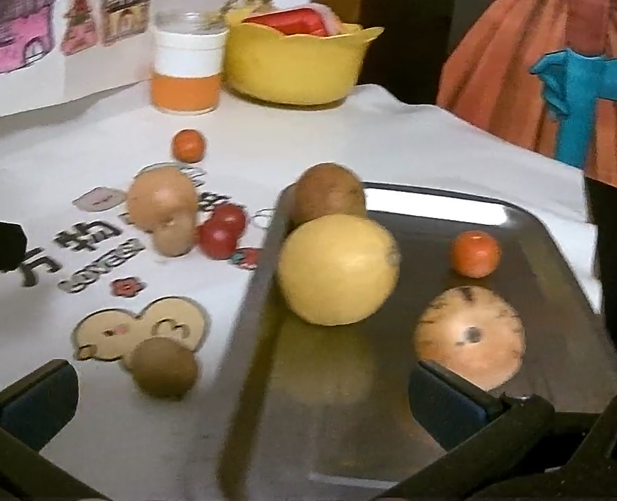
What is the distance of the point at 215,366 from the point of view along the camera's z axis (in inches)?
9.22

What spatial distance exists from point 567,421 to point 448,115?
65.2 centimetres

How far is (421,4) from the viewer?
0.84 meters

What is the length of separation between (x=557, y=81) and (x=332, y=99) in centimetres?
47.4

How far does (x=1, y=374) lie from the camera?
201 millimetres

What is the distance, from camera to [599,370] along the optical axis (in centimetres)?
23.9

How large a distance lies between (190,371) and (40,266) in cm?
13.2

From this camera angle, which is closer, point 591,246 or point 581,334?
point 581,334

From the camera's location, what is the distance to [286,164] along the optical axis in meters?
0.46

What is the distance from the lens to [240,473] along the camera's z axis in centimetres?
18.4

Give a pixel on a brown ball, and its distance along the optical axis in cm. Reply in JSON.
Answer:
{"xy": [166, 367], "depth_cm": 20.4}

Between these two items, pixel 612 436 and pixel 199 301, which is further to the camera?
pixel 199 301

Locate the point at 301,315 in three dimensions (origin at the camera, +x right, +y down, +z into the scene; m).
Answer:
(-0.003, 0.034, 0.265)

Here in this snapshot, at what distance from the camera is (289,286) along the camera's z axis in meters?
0.26

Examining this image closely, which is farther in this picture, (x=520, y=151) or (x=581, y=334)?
(x=520, y=151)

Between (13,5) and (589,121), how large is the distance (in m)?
0.89

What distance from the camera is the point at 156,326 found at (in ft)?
0.82

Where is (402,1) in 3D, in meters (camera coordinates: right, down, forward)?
(0.181, -0.447, 0.840)
